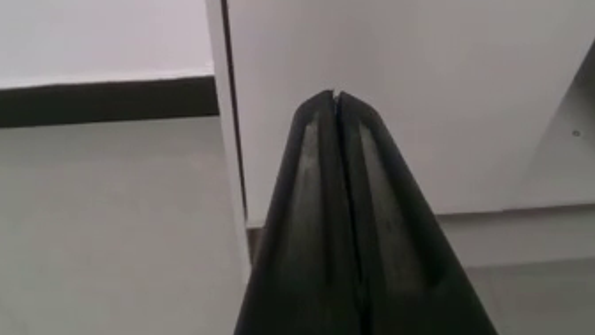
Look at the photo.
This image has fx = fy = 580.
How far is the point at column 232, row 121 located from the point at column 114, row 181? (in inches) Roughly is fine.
12 inches or so.

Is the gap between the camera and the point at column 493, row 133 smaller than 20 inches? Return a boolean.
true

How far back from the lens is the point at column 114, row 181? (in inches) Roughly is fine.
The point at column 114, row 181 sits about 23 inches away.

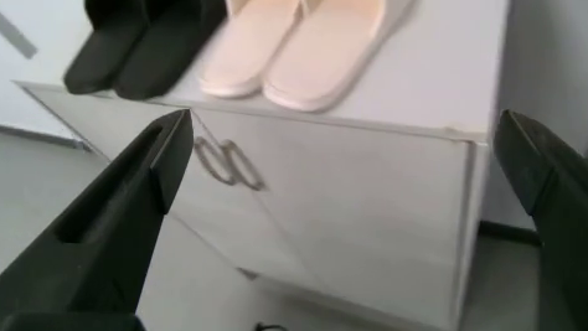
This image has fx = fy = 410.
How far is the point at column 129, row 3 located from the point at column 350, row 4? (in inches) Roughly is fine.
11 inches or so.

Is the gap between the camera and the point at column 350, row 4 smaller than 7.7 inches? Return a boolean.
false

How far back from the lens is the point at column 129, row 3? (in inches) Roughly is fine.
The point at column 129, row 3 sits about 19 inches away.

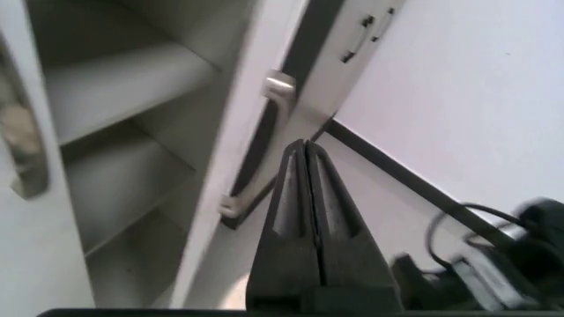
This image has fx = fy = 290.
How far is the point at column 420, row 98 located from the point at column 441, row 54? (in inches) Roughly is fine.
7 inches or so.

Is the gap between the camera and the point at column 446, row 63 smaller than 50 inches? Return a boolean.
true

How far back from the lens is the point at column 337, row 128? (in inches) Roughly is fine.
The point at column 337, row 128 sits about 50 inches away.

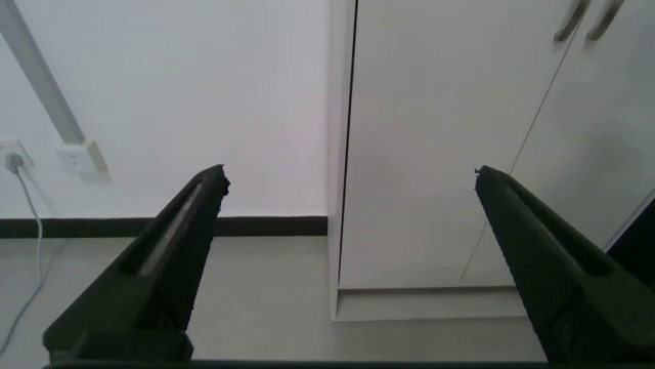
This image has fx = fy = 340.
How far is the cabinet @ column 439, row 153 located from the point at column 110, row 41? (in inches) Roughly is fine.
20 inches or so.

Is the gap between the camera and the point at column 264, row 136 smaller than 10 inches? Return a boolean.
false

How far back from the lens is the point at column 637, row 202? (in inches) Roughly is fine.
The point at column 637, row 202 sits about 18 inches away.

